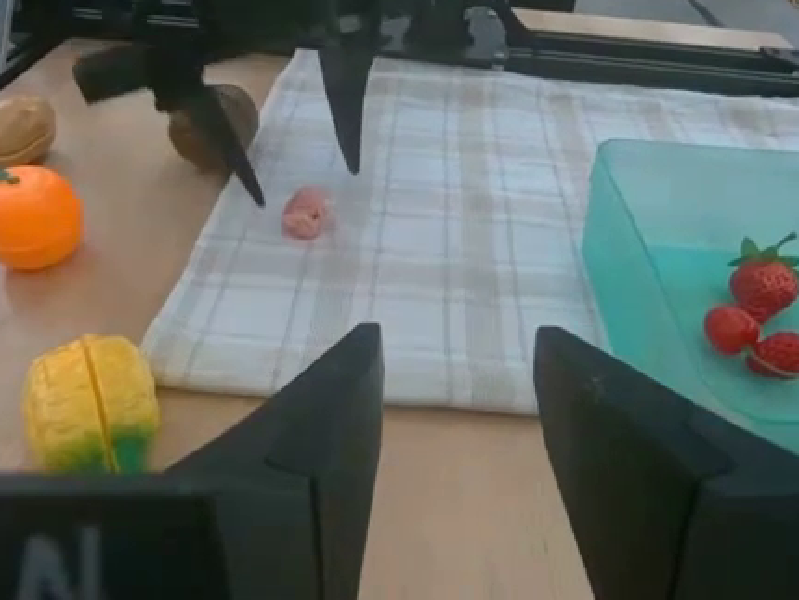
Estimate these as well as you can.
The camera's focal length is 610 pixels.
finger-to-strawberry seen at x=764, y=281 gap (millimetres): 277
the red tomato left-right relation to gripper: right
the red tomato distance along gripper axis (millimetres): 175
